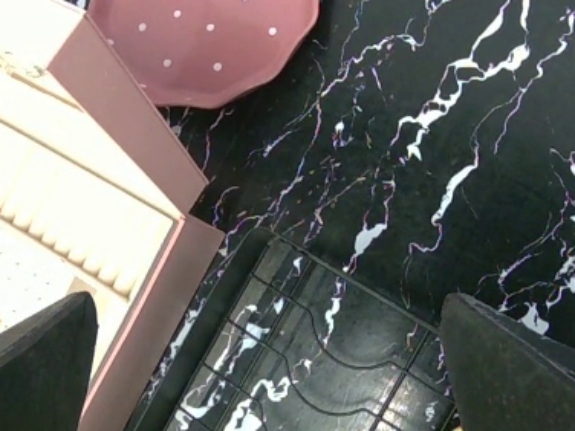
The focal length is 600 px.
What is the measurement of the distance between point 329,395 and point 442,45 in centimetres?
26.2

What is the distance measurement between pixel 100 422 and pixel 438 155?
0.979ft

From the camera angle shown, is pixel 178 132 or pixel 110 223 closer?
pixel 110 223

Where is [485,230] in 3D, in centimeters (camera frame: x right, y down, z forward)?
(13.4, 1.0, 40.8)

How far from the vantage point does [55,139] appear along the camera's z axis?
40.9cm

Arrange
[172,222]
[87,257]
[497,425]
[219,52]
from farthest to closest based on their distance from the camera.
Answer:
[219,52]
[87,257]
[172,222]
[497,425]

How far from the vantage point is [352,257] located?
0.427 m

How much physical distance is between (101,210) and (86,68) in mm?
185

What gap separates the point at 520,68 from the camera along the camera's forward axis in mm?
420

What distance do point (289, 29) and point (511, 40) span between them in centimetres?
15.9

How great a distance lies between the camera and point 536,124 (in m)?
0.411

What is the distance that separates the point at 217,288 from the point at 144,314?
2.76 inches

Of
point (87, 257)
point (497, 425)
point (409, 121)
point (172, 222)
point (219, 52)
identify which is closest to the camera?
point (497, 425)

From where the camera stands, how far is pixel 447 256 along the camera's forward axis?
1.349 ft

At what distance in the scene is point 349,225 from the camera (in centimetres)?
43.1

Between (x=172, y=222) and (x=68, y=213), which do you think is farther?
(x=68, y=213)

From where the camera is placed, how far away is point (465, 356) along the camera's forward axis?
0.131 metres

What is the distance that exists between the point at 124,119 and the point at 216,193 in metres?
0.189

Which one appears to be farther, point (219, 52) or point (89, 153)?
point (219, 52)

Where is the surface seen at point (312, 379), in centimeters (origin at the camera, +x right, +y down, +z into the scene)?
(1.7, 11.6, 42.0)

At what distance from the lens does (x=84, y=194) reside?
410mm

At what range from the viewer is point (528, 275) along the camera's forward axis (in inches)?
15.62

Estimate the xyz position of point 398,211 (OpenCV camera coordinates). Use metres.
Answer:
(0.078, -0.003, 0.424)
